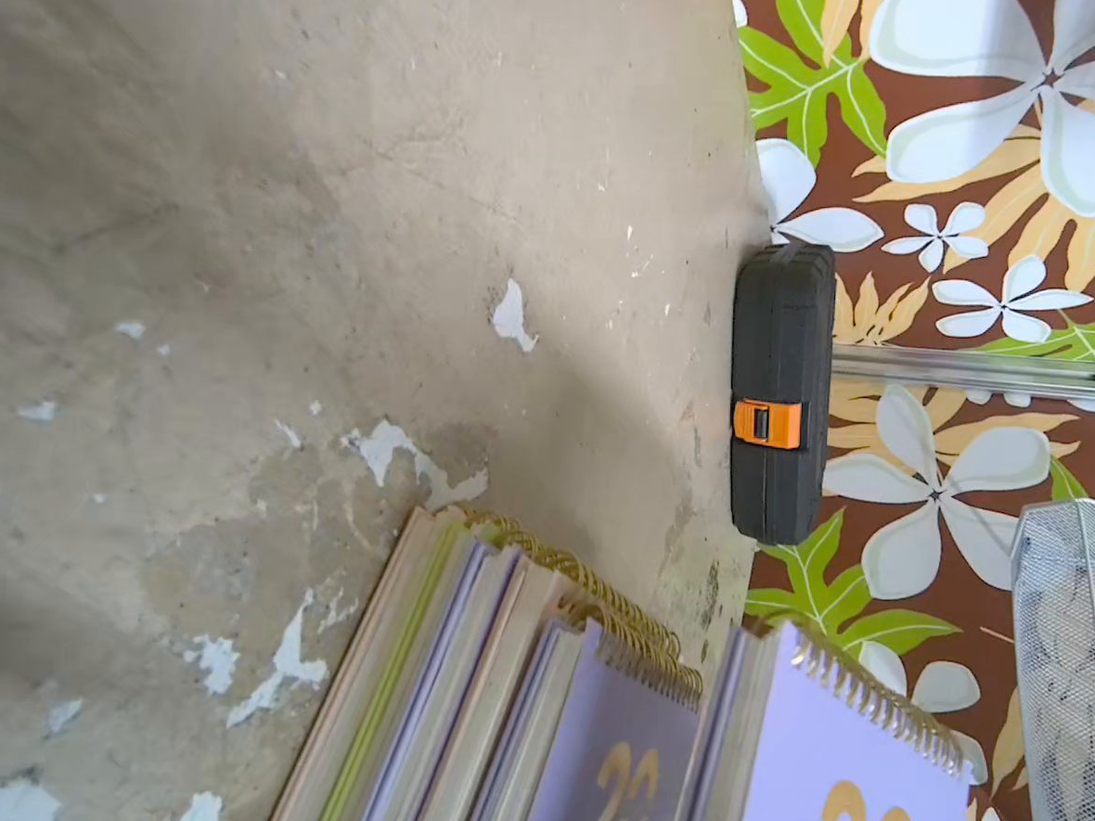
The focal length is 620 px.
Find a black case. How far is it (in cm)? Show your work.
Location: (782, 328)
Edge pixels: (772, 543), (787, 244)
Size in the image = sqrt((787 - 772)^2 + (543 - 244)^2) = 299 px
Physical size: about 24.6 cm
Distance = focal length * physical size / size in the image = 620 * 24.6 / 299 = 51.0 cm
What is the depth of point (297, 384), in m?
0.154
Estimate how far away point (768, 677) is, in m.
0.147
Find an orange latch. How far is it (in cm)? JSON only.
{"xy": [764, 421], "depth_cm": 52.5}
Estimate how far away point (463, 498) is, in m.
0.219
